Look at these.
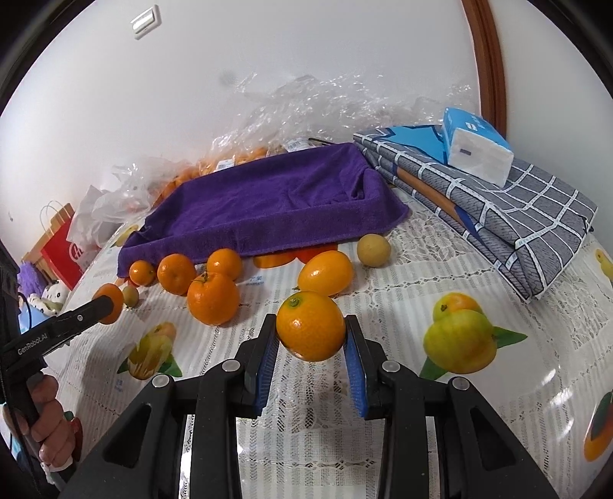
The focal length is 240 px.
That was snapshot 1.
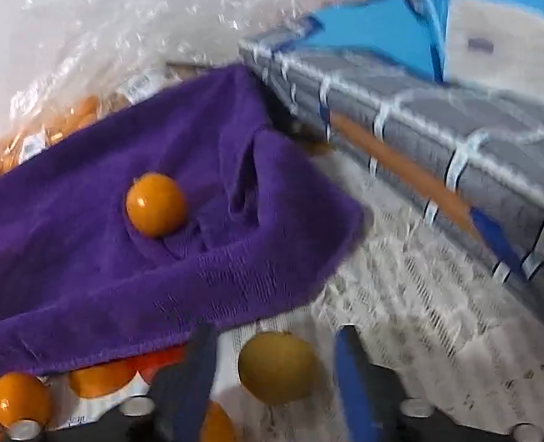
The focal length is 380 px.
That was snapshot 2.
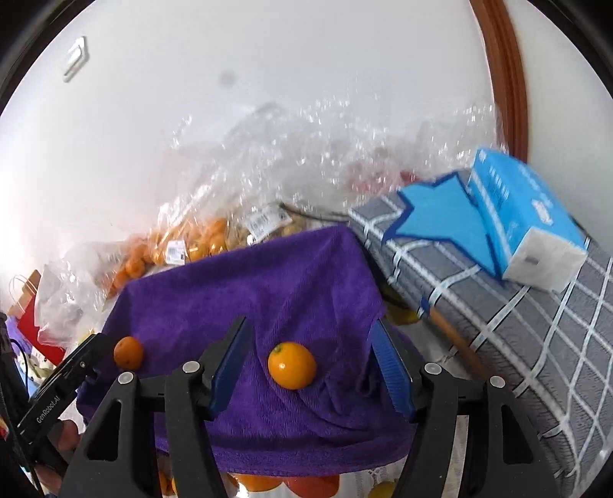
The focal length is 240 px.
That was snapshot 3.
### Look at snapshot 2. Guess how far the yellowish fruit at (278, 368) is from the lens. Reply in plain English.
Roughly 12 cm.

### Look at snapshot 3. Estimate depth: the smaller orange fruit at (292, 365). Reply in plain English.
Roughly 14 cm.

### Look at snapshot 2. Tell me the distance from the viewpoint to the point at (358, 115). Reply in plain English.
Maybe 17 cm.

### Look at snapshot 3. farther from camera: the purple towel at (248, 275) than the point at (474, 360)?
yes

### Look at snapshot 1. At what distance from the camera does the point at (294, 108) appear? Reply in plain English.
I'd estimate 42 cm.

